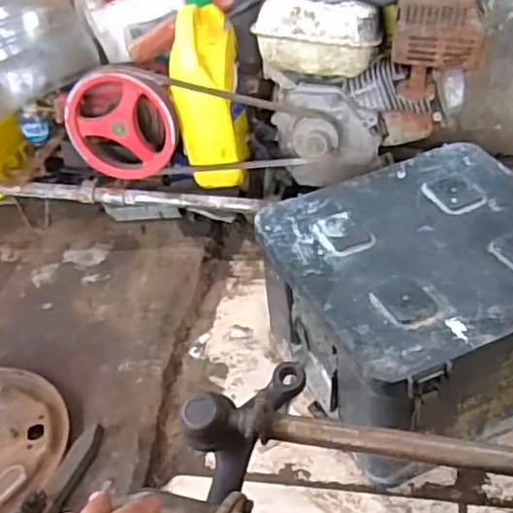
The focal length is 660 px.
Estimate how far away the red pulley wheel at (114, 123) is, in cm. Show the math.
Opposite edges: (63, 121), (177, 121)
Actual size ≈ 19.2 cm
Size in the image = 177 − 63 = 114 px
Distance = focal length × actual size / size in the image = 660 × 19.2 / 114 = 111.2 cm
